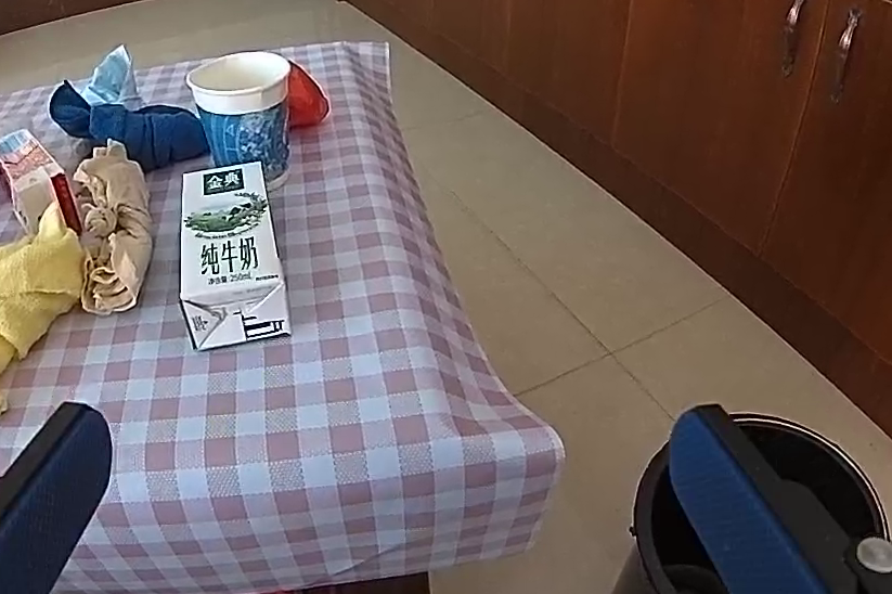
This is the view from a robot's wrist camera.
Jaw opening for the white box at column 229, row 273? 5.2 cm.
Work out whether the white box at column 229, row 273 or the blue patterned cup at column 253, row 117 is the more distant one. The blue patterned cup.
